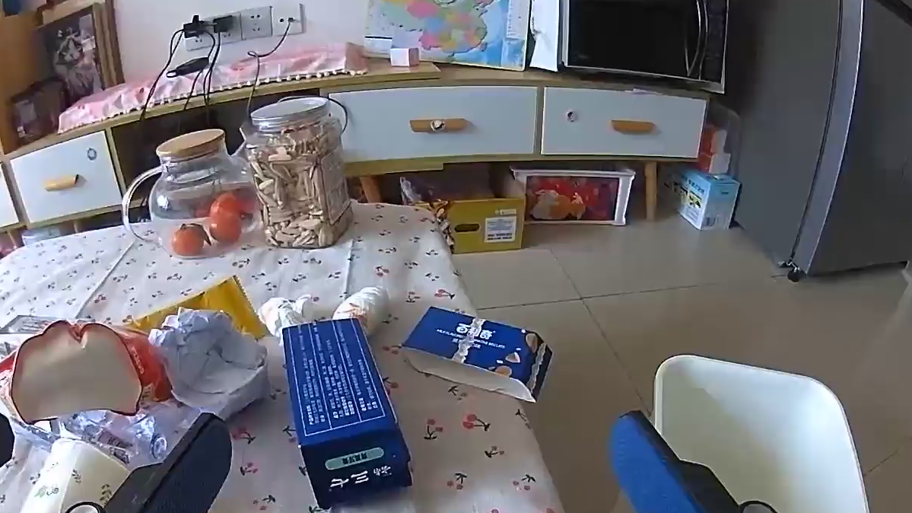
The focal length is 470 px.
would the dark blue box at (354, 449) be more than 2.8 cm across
Yes
